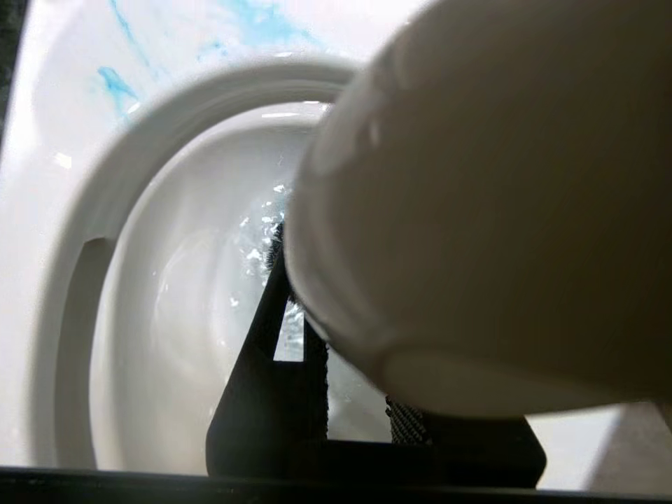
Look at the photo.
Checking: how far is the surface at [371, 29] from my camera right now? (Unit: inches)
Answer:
9.2 inches
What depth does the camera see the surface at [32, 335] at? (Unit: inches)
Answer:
9.9 inches
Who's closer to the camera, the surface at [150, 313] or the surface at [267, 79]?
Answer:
the surface at [267, 79]
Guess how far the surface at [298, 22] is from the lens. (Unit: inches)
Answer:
9.3 inches
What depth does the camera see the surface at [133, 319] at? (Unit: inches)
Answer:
13.2 inches
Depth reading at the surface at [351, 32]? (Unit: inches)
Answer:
9.2 inches
